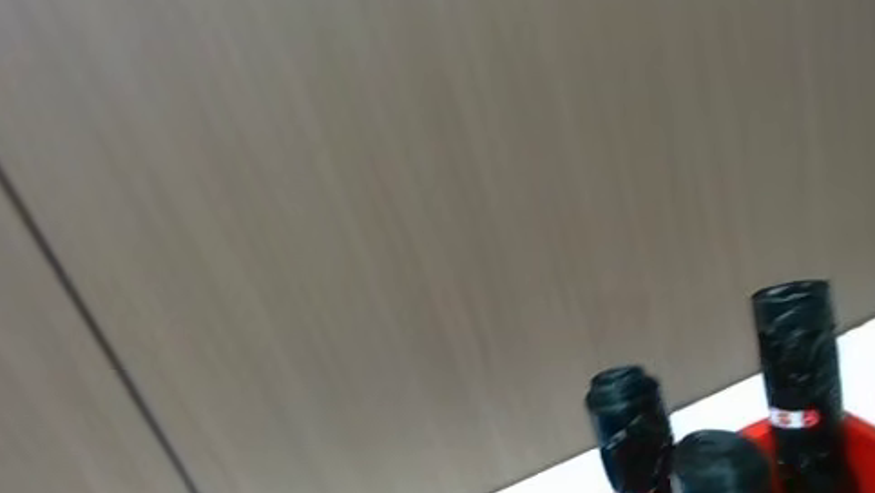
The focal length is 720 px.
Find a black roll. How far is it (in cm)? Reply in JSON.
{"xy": [792, 312], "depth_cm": 40.1}
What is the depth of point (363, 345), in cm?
52.7
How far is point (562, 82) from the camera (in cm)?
51.3
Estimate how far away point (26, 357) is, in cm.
45.2
